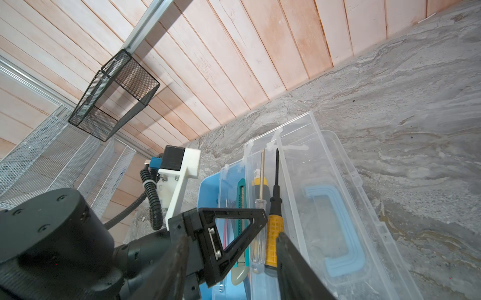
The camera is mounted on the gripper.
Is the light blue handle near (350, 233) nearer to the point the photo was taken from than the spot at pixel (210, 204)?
Yes.

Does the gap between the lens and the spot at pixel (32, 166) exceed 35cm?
Yes.

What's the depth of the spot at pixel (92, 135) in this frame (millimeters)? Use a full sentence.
From the viewpoint of this photo, the spot at pixel (92, 135) is 654mm away.

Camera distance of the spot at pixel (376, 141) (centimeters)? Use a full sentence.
The spot at pixel (376, 141) has a depth from the camera of 30cm.

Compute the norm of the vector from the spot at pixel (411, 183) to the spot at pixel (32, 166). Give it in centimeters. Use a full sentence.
Taking depth into account, the spot at pixel (411, 183) and the spot at pixel (32, 166) are 101cm apart.

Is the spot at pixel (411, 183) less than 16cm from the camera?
No.

